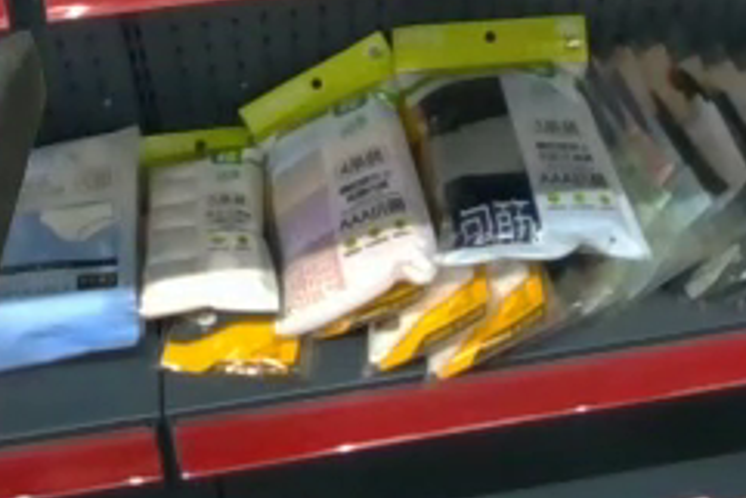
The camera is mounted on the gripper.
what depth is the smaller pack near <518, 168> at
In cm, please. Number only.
69.6
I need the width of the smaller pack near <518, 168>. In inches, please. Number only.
5.0
